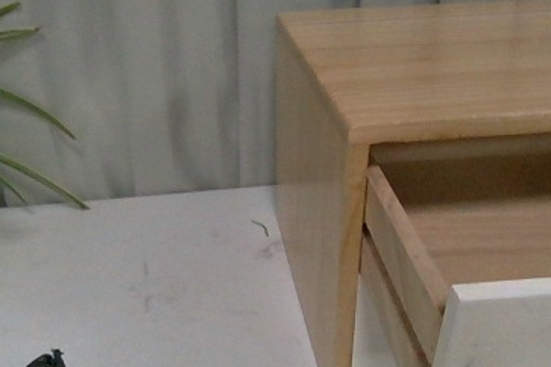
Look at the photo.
The gripper's remaining advance to be level with the drawer at pixel (507, 244) is 222 millimeters.
To grasp the drawer at pixel (507, 244), the jaws have to slide right.
